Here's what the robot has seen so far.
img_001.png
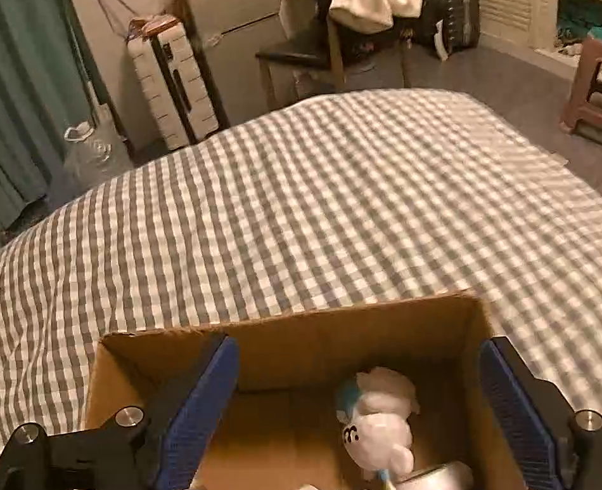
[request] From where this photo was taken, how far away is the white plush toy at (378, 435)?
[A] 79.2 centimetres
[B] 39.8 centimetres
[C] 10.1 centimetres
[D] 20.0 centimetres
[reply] D
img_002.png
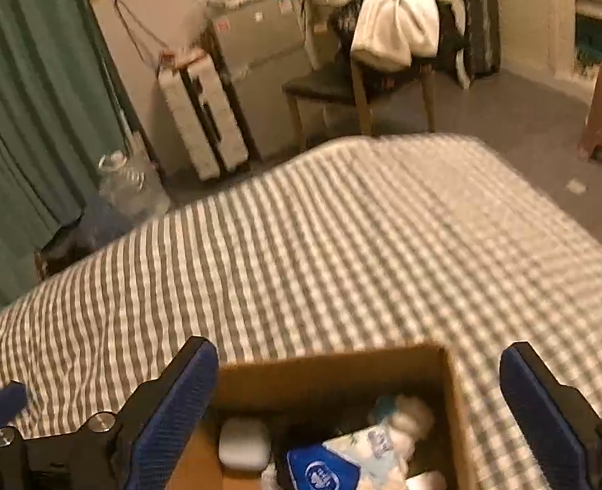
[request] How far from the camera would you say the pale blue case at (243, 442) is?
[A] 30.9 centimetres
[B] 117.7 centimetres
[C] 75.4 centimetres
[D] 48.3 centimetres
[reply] A
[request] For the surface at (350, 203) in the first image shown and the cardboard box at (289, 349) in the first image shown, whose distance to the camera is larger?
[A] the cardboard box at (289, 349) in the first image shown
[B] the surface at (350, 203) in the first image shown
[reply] B
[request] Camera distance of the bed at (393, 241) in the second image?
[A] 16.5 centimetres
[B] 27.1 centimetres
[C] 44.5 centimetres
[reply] C
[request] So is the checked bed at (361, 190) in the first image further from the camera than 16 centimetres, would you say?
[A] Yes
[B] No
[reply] A
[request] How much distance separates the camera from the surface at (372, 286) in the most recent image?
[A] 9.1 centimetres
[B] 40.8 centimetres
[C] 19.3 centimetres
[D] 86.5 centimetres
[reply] B
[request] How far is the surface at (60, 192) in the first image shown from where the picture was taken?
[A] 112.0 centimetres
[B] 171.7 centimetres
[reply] B
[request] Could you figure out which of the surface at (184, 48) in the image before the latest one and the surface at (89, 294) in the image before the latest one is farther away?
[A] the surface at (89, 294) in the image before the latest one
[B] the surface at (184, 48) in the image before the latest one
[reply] B
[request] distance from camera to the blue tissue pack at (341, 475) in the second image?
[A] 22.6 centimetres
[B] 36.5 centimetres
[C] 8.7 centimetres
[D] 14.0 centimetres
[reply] A
